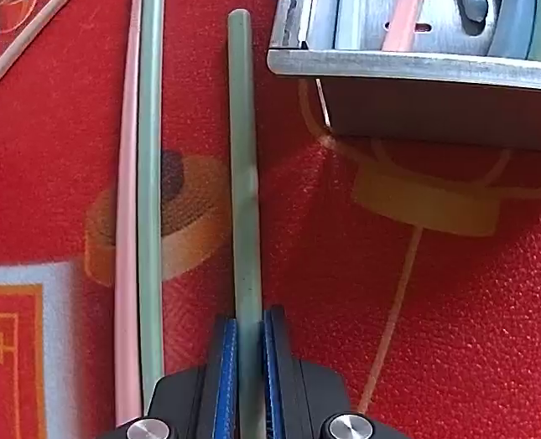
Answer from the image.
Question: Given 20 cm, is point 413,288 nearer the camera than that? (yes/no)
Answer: yes

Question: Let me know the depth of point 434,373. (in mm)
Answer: around 117 mm

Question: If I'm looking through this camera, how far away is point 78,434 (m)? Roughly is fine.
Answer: around 0.13 m

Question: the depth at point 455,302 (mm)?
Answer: around 121 mm

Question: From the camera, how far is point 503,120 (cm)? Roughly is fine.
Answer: around 12 cm

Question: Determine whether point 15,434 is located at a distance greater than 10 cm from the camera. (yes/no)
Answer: yes

